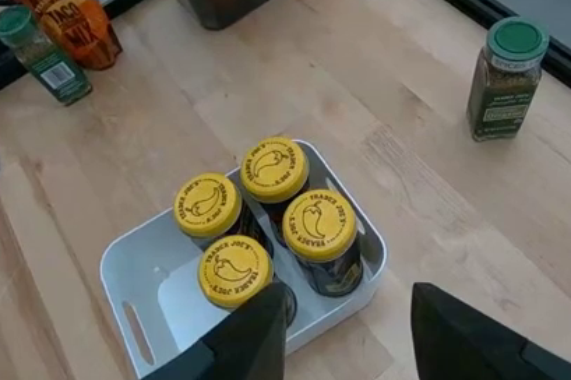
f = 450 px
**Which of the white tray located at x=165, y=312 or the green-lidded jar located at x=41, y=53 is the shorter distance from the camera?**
the white tray

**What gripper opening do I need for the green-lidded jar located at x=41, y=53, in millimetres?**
39 millimeters

